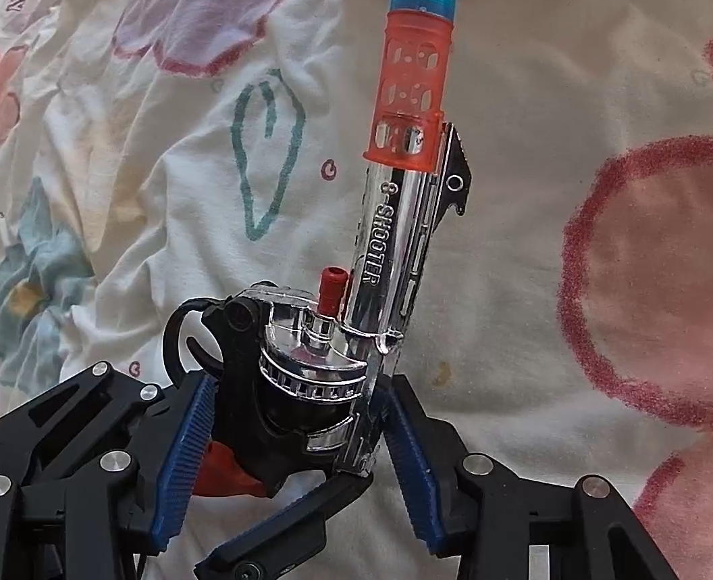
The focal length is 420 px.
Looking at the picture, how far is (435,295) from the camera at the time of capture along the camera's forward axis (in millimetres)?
136

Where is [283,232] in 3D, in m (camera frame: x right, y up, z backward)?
(-0.030, 0.024, -0.171)

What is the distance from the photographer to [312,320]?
105 mm

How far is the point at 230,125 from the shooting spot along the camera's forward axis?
19.4 cm

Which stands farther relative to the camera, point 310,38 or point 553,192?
point 310,38

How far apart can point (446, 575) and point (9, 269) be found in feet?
1.48

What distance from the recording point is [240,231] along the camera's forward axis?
18.1 centimetres

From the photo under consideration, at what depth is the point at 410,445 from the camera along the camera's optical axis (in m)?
0.09

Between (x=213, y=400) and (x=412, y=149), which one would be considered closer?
(x=412, y=149)

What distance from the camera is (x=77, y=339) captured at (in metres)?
0.24

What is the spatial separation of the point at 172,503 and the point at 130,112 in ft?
0.86

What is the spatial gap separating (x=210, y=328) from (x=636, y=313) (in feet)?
0.42

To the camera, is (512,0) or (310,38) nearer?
(512,0)

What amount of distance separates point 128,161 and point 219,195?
0.09 meters

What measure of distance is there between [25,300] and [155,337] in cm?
20.5

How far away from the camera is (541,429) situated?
116 mm

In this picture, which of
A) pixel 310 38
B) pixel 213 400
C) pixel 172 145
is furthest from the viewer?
pixel 172 145

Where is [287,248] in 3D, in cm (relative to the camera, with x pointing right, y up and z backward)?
(-2.8, 1.7, -16.9)

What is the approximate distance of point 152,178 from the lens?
21.2cm

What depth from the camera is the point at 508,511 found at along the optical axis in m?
0.07

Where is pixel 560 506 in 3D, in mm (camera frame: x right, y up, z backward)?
(44, -45, -71)

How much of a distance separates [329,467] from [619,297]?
0.10 meters

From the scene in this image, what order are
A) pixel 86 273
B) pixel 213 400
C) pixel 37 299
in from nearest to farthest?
1. pixel 213 400
2. pixel 86 273
3. pixel 37 299
